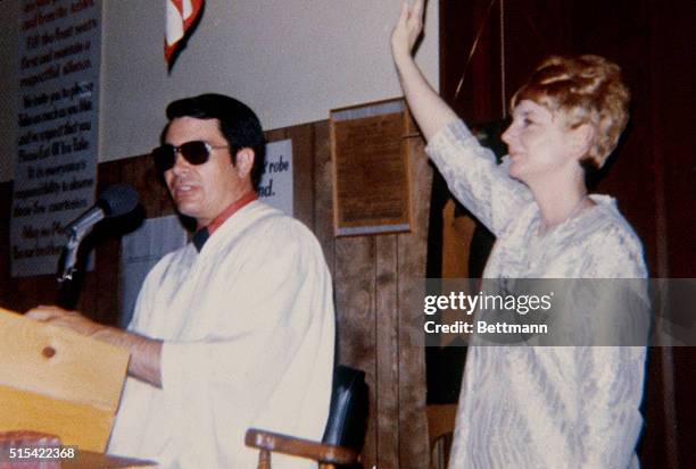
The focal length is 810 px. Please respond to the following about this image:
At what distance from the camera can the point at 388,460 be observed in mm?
3195

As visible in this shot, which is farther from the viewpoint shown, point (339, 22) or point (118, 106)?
point (118, 106)

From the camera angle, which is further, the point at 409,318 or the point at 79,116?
the point at 79,116

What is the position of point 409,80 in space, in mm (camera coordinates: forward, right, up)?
(2439, 186, 465)

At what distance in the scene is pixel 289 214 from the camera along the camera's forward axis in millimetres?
3652

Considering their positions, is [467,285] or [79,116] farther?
[79,116]

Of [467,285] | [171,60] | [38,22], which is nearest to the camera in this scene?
[467,285]

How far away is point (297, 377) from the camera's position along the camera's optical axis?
2352 mm

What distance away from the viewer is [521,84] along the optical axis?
2969 millimetres

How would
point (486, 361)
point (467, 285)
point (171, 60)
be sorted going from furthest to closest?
point (171, 60) > point (467, 285) > point (486, 361)

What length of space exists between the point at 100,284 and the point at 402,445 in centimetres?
209

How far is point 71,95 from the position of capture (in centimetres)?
485

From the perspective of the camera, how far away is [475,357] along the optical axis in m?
2.09

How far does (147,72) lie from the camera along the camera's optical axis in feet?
14.4

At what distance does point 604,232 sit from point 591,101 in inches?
14.1

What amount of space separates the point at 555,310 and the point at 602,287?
132 mm

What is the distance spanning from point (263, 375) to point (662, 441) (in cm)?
124

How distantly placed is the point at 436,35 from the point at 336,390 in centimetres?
157

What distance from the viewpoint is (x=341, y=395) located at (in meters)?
2.33

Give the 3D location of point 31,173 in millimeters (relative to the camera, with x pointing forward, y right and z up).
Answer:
(5031, -1964, 381)

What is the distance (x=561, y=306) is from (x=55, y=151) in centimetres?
379

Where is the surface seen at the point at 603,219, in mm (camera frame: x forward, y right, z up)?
(1966, 618, 36)

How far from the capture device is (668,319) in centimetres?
249
